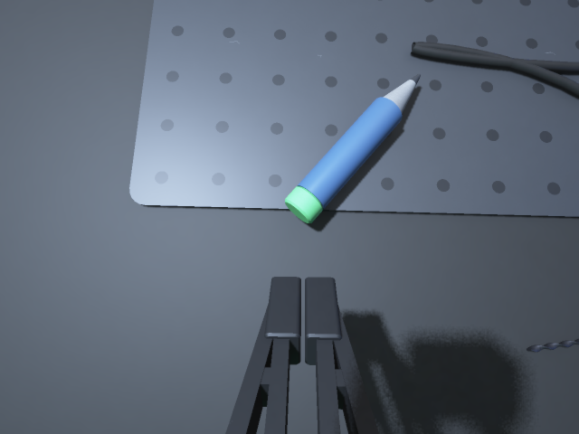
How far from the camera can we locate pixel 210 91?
16.8cm

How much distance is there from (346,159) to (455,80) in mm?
86

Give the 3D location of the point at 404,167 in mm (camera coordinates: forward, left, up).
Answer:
(162, -59, 25)

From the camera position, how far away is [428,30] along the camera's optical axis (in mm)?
179

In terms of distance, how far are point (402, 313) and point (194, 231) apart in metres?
0.108

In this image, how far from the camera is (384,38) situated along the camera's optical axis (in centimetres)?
17.7

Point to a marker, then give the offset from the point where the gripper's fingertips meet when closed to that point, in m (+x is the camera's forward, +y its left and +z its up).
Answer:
(349,154), offset (0.060, -0.024, 0.049)

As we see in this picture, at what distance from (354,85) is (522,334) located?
0.150 metres

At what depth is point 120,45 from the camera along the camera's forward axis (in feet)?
0.577

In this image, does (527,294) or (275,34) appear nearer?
(527,294)

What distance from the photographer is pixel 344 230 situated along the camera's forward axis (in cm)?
15.7

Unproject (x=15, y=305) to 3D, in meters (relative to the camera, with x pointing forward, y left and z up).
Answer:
(0.147, 0.128, -0.041)

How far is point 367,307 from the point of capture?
0.493ft

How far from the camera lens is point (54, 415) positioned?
13.8 centimetres

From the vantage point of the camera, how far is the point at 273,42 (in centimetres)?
17.5

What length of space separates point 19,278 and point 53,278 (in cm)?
1.6
